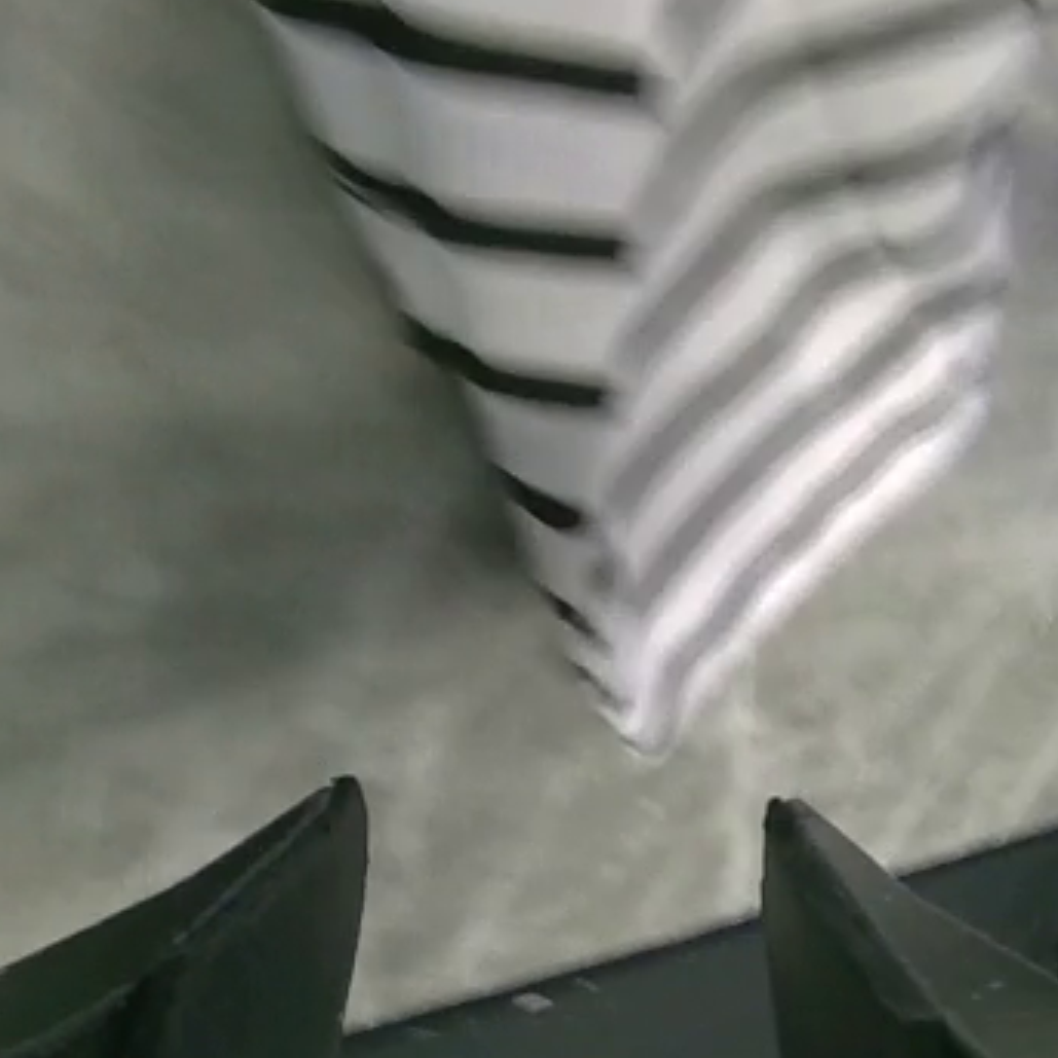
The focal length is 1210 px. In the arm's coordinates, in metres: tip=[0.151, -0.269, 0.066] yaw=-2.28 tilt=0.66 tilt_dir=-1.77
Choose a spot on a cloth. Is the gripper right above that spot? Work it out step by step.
Cloth: pixel (670, 180)
Where the gripper would land: (373, 620)
Offset right in the picture ≈ 0.038 m
Offset up in the picture ≈ 0.065 m
Picture right, in the arm's axes = (cos(yaw), sin(yaw)) = (cos(-2.28), sin(-2.28)) = (-0.651, -0.759)
Picture up, in the arm's axes = (-sin(yaw), cos(yaw)) = (0.759, -0.651)
Move = offset right · picture right + offset up · picture up = 0.038 · (-0.651, -0.759) + 0.065 · (0.759, -0.651) = (0.025, -0.071) m
New position = tip + move = (0.151, -0.269) + (0.025, -0.071) = (0.176, -0.340) m
Distance to move = √(0.025² + (-0.071)²) = 0.075 m
Lined up (within 0.02 m)? 0.075 ≥ 0.02, so no
